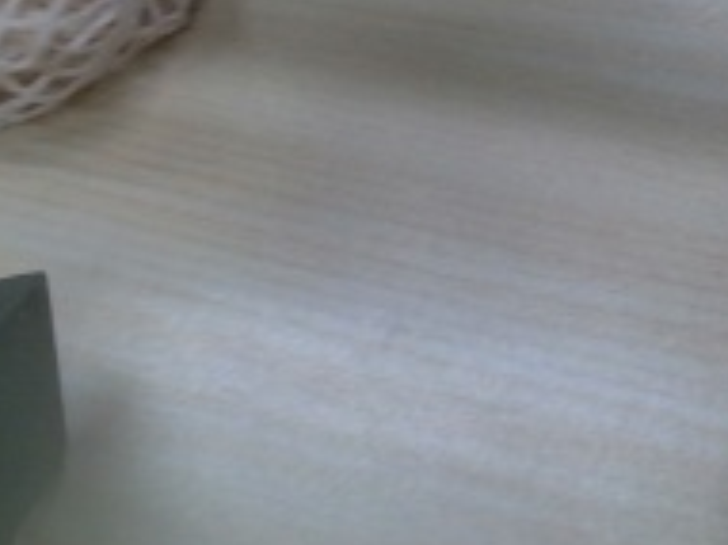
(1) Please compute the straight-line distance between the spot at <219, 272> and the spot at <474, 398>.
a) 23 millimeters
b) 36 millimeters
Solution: b) 36 millimeters
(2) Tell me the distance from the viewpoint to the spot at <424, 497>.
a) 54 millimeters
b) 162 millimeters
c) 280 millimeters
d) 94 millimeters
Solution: d) 94 millimeters
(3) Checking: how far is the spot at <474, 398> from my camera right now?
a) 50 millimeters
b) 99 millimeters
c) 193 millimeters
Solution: b) 99 millimeters
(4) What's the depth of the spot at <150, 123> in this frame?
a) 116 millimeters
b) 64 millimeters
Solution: a) 116 millimeters
